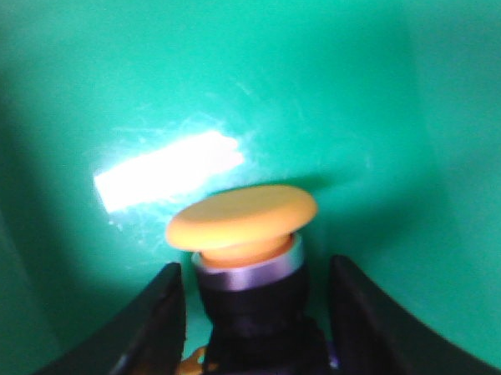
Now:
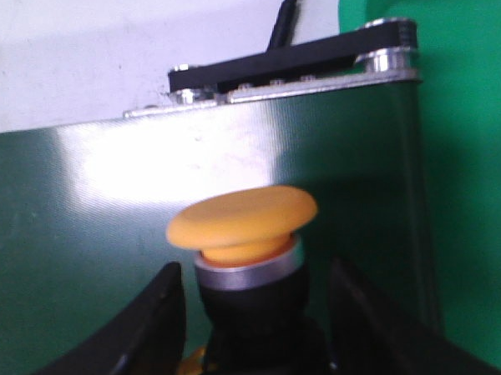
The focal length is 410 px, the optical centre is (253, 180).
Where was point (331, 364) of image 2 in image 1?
on the gripper
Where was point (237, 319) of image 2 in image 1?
moved
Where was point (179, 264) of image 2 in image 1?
on the gripper
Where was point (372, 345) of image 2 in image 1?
on the gripper
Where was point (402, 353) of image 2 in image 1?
on the gripper
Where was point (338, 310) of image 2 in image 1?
on the gripper
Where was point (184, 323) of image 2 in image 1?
on the gripper
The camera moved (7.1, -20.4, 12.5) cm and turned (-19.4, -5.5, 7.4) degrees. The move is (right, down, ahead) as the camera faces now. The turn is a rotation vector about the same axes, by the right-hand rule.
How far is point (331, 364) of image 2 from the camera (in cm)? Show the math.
In image 1: it moves with the camera, so can't triangulate
Depth by eye ≈ 8.0 cm
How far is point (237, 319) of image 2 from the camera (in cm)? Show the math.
In image 1: it moved, so can't triangulate
Depth by eye ≈ 9.7 cm
